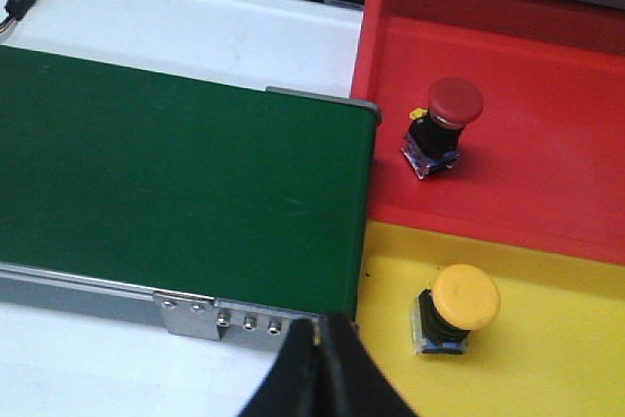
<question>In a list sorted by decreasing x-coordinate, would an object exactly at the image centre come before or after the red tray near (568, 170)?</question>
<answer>After</answer>
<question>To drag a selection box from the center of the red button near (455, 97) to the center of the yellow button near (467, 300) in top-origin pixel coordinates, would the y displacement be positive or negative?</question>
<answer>Positive</answer>
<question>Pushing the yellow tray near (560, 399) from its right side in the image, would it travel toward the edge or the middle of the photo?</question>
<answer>The middle</answer>
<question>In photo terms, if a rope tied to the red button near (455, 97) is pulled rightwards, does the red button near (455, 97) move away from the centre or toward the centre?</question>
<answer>Away from the centre</answer>
